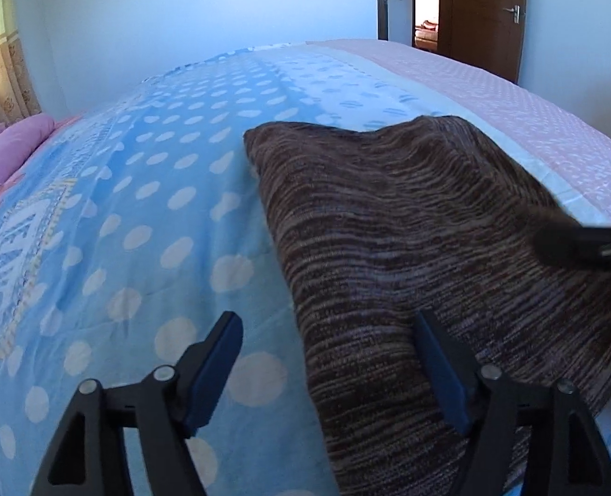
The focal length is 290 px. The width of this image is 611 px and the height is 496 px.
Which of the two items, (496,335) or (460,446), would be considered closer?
(460,446)

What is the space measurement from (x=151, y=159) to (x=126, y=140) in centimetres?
14.0

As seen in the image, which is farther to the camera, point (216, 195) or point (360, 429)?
point (216, 195)

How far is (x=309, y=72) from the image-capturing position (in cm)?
50.6

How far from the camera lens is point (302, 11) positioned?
1.507 metres

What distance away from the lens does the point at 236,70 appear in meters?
0.635

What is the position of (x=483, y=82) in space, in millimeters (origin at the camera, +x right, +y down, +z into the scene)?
(394, -374, 470)

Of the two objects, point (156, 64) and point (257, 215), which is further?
point (156, 64)

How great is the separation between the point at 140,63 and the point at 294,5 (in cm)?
114.0

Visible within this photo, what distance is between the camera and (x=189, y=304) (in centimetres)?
16.6

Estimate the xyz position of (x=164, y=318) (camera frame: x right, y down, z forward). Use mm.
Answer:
(-89, 44, 160)

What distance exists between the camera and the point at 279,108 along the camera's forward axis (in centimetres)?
35.9

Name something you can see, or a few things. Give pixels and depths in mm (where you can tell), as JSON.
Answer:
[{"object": "wooden door", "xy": [483, 2]}, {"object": "pink sheet", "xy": [543, 119], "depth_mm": 325}, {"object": "pink quilt", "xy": [1, 156]}, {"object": "brown knit garment", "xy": [426, 250]}, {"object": "blue dotted bedspread", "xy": [146, 212], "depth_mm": 240}]

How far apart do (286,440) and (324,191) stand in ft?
0.381

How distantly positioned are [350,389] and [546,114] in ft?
1.902

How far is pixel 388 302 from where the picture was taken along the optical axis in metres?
0.106

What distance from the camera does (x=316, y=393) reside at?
0.086 m

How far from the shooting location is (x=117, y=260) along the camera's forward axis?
0.200m
